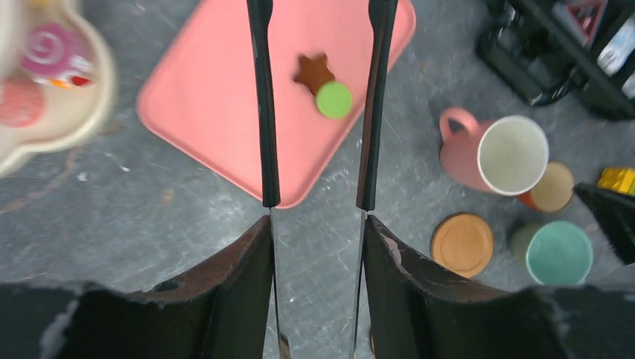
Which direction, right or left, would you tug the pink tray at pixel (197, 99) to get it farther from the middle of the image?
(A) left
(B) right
(A)

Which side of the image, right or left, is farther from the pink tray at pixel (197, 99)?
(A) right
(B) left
(A)

